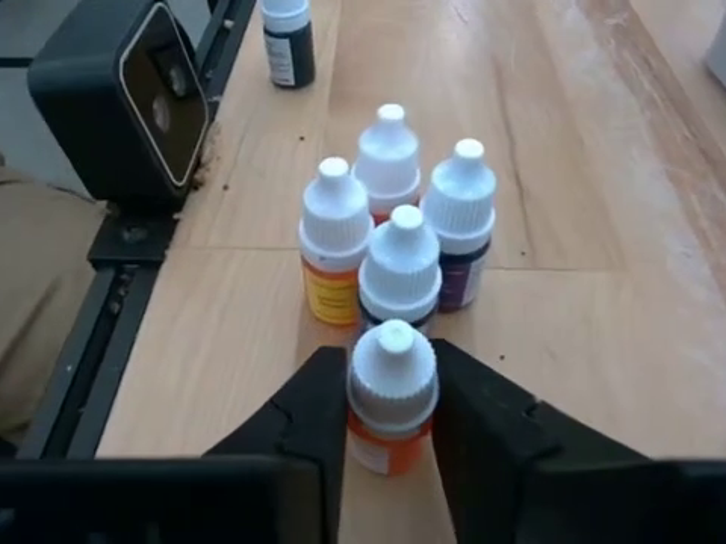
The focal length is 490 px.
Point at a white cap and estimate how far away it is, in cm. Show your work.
Pixel: (390, 384)
Opposite edges: (385, 322), (398, 432)
Apparent span = sqrt((398 - 385)**2 + (432 - 322)**2) = 111 px
Real span ~ 2.0 cm
Distance = focal length * real span / apparent span = 490 * 2.0 / 111 = 8.8 cm
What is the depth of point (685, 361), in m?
0.124
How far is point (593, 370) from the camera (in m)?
0.123
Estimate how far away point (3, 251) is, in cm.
40.4
